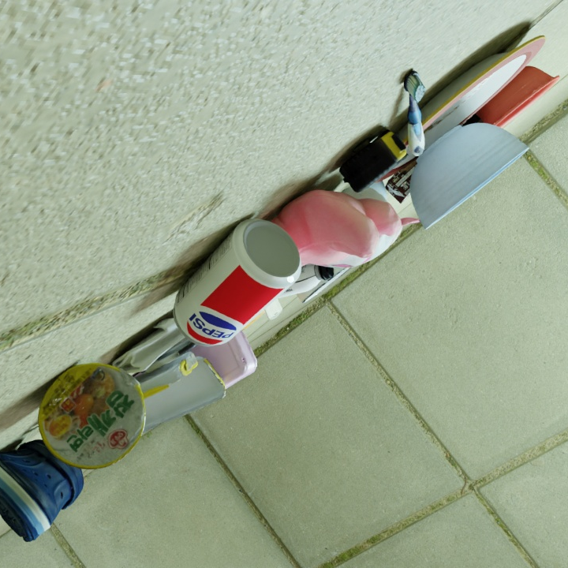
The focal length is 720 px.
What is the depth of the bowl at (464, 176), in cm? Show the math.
Endpoints: (418, 218), (519, 139)
Actual size ≈ 15.4 cm
Size in pixels = √((519 - 418)² + (218 - 139)²) = 128 px
Distance from the camera = focal length · actual size / size in pixels = 720 · 15.4 / 128 = 86.6 cm
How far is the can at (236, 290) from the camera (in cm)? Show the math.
Endpoints: (184, 335), (287, 232)
Actual size ≈ 13.4 cm
Size in pixels = √((287 - 184)² + (335 - 232)²) = 146 px
Distance from the camera = focal length · actual size / size in pixels = 720 · 13.4 / 146 = 66.1 cm
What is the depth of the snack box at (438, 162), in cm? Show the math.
Endpoints: (399, 203), (490, 125)
Actual size ≈ 16.0 cm
Size in pixels = √((490 - 399)² + (203 - 125)²) = 120 px
Distance from the camera = focal length · actual size / size in pixels = 720 · 16.0 / 120 = 96.0 cm
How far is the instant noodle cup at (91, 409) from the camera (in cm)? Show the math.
Endpoints: (37, 417), (145, 417)
Actual size ≈ 10.9 cm
Size in pixels = 145 - 37 = 108 px
Distance from the camera = focal length · actual size / size in pixels = 720 · 10.9 / 108 = 72.7 cm
